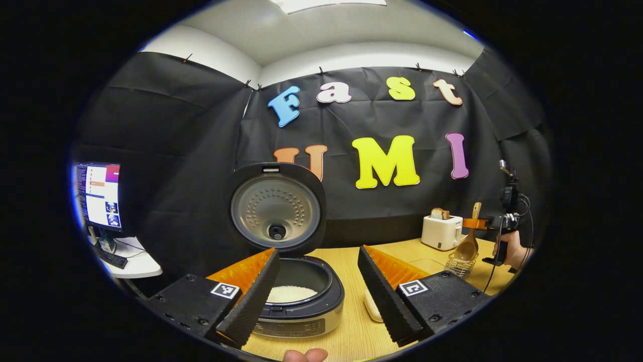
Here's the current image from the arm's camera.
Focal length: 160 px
[request] How far does the camera sit from the spot at pixel x=357, y=168? Answer in cm. No need to be exact. Say it as you would aloud.
[reply] Seventy-nine centimetres
[request] Estimate the camera's range to the spot at pixel x=312, y=274. Answer in cm. No need to be exact. Say it as you would aloud.
[reply] Twenty-nine centimetres
[request] What's the camera's distance to the spot at pixel x=408, y=155? Answer in cm. No need to be exact. Say it as you would aloud.
[reply] Seventy-one centimetres
[request] How far into the scene is the spot at pixel x=206, y=100, counting from the camera? Answer in cm. No need to be exact. Say it as you would aloud.
[reply] Sixty-eight centimetres
